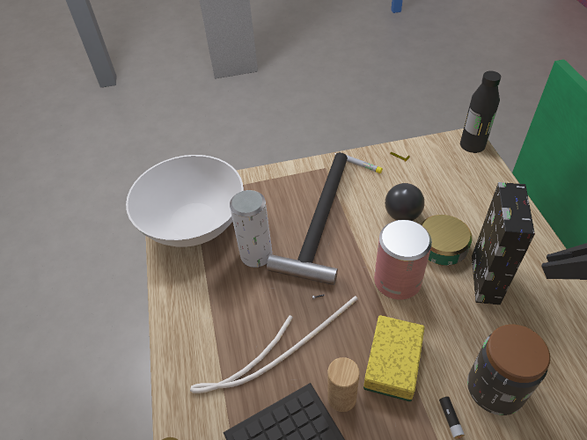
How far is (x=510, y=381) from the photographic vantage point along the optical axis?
595 millimetres

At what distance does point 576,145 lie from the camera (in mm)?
958

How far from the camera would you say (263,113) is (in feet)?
7.280

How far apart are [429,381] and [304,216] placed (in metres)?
0.347

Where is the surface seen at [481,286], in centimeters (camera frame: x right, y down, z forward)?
(27.4, 9.7, 74.4)

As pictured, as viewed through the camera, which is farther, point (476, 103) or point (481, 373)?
point (476, 103)

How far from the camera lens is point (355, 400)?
670mm

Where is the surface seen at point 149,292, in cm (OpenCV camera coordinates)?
(-22.9, 11.5, 81.8)

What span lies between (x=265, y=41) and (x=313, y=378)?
2.200 meters

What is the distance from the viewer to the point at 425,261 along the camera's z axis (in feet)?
2.383

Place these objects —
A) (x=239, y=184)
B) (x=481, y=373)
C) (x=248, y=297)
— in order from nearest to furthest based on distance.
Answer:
(x=481, y=373) < (x=248, y=297) < (x=239, y=184)

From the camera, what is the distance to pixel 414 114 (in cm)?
216.2

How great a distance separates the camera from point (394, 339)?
2.318 feet

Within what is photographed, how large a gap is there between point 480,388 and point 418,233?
0.219 m

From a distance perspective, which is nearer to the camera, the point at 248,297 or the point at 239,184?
the point at 248,297

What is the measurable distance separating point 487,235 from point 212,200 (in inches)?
18.57

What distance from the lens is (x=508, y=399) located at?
0.623 m
